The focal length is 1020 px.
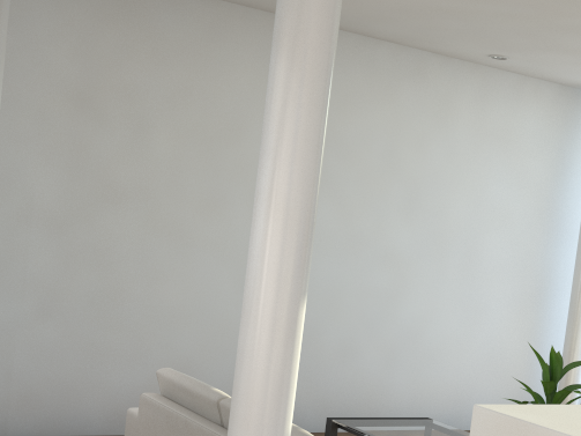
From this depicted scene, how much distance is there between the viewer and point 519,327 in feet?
22.9

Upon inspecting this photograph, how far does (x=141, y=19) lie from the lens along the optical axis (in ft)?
18.0

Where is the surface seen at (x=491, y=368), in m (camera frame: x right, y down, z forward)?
(1.37, 1.02, 6.87)

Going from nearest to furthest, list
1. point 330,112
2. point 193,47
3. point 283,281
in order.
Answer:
1. point 283,281
2. point 193,47
3. point 330,112

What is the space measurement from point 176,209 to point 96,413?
1.18m

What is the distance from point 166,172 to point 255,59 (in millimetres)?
829

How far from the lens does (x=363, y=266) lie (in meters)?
6.28

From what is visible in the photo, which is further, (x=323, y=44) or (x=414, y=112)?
(x=414, y=112)

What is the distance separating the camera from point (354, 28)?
6.00 meters

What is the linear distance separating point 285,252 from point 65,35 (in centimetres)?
332

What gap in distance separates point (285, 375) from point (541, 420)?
0.71 meters

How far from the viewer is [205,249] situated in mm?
5736

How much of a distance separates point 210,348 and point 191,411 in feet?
5.33

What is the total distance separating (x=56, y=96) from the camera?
17.3 feet

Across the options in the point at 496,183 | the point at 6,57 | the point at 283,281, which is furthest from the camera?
the point at 496,183

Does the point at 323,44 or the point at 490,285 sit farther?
the point at 490,285

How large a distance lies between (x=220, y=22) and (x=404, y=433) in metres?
2.43

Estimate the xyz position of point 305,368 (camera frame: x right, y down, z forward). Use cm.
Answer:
(9, 90, 611)

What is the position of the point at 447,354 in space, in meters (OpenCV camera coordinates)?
(1.04, 0.90, 6.67)

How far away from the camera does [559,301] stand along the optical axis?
7157 millimetres

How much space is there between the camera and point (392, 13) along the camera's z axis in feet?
17.9

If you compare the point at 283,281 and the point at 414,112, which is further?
the point at 414,112

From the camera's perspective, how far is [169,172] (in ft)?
18.4
